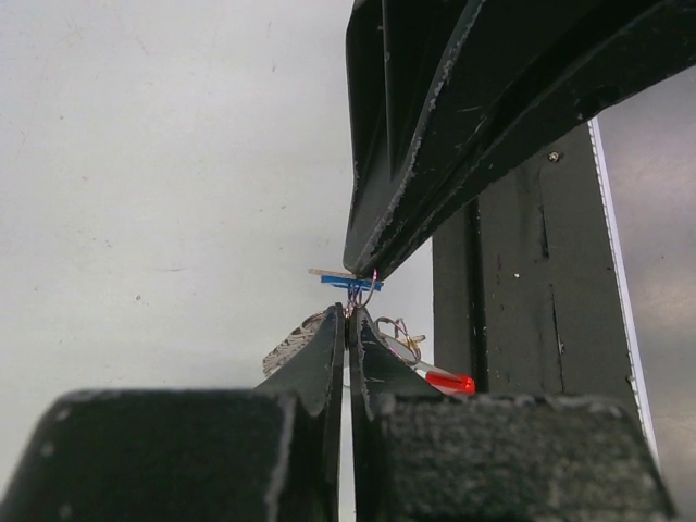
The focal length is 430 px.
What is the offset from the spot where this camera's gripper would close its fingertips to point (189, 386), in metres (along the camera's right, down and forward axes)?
(-0.125, 0.078, 0.182)

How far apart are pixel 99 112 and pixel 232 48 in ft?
0.50

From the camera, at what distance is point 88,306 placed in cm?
35.1

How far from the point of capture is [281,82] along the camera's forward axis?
17.34 inches

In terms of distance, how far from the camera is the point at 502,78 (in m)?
0.09

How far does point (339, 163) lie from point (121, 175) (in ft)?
0.68

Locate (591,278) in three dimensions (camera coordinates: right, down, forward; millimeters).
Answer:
(211, 13, 371)

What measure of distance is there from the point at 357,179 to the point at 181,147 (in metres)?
0.33

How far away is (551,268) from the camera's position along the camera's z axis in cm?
37.4

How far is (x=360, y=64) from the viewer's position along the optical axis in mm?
131

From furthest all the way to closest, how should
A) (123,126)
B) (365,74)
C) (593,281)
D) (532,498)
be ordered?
1. (123,126)
2. (593,281)
3. (365,74)
4. (532,498)

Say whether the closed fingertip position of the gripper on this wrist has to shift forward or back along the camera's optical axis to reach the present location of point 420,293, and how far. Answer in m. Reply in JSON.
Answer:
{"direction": "forward", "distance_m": 0.217}

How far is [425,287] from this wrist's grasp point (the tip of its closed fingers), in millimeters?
229

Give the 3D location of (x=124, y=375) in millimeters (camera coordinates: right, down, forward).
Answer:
(-180, 88, 333)

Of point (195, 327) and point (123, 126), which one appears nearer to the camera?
point (195, 327)

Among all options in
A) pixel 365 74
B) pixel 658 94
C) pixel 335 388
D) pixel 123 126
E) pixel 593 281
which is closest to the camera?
pixel 335 388

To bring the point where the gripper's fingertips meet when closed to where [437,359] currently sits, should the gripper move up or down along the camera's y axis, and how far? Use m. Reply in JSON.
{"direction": "down", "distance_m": 0.061}

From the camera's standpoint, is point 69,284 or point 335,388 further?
point 69,284

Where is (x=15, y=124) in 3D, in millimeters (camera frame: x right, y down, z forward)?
(-329, -137, 412)

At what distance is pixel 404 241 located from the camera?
12.4 cm

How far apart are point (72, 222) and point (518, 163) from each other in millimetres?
400

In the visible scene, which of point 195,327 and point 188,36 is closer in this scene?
point 195,327

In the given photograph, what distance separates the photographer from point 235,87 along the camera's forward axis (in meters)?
0.44

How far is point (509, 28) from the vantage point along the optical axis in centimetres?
7.8

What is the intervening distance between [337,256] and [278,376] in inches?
11.45

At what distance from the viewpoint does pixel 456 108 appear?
9.1 cm

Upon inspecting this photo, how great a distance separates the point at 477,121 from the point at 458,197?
0.073 feet
